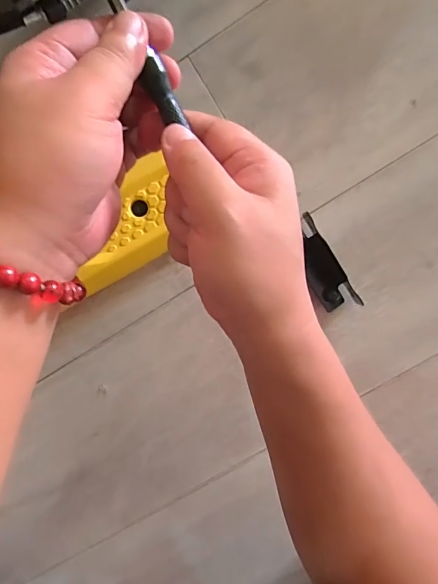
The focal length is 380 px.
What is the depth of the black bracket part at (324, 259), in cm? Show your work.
Endpoints: (305, 212), (362, 306)
Physical size ≈ 11.3 cm
Apparent size = √((362 - 305)² + (306 - 212)²) = 110 px
Distance = focal length · physical size / apparent size = 380 · 11.3 / 110 = 39.0 cm
